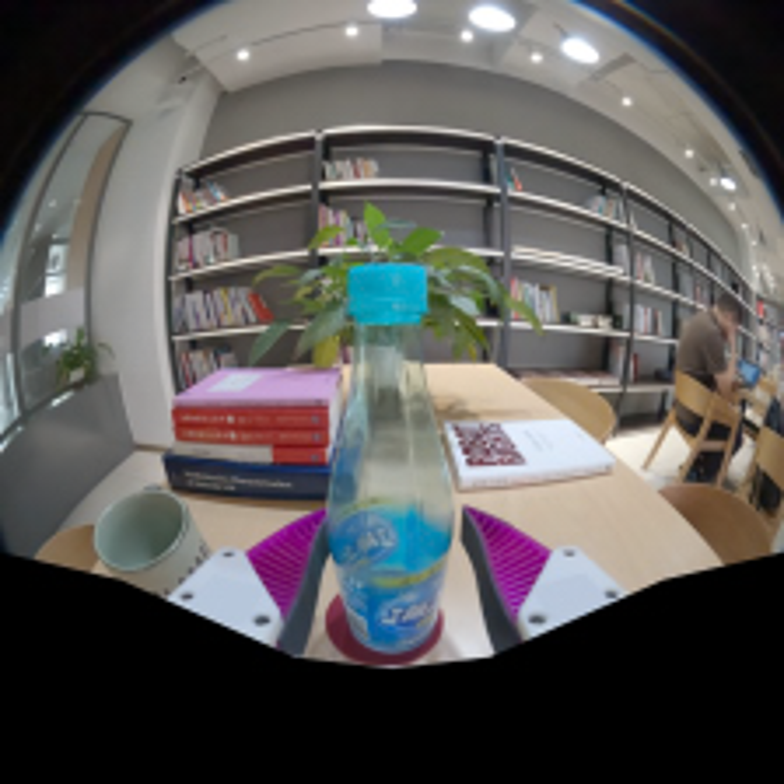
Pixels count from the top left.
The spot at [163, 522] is 6.4 centimeters above the work surface.
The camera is 22.2 centimeters above the work surface.
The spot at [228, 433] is 8.3 centimeters above the work surface.
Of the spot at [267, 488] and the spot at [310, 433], the spot at [267, 488] is lower.
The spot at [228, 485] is 2.2 centimeters above the work surface.
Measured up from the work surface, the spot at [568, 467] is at 1.7 centimeters.
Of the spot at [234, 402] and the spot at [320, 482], the spot at [320, 482] is lower.
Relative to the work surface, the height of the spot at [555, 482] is 0.0 centimeters.
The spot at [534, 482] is 0.0 centimeters above the work surface.
